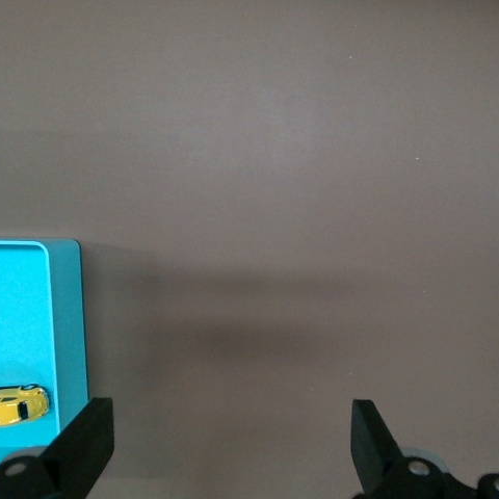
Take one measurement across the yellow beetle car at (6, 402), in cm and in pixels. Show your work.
True span ≈ 5.0 cm
Edge pixels: (5, 387), (8, 426)
Span in pixels = sqrt((8 - 5)^2 + (426 - 387)^2) = 39 px
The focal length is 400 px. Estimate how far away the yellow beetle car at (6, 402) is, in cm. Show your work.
Depth = focal length * true span / span in pixels = 400 * 5.0 / 39 = 51.3 cm
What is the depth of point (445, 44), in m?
0.494
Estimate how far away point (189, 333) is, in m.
0.550
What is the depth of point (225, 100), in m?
0.502
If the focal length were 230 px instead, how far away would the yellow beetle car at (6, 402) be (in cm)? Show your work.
Depth = focal length * true span / span in pixels = 230 * 5.0 / 39 = 29.5 cm
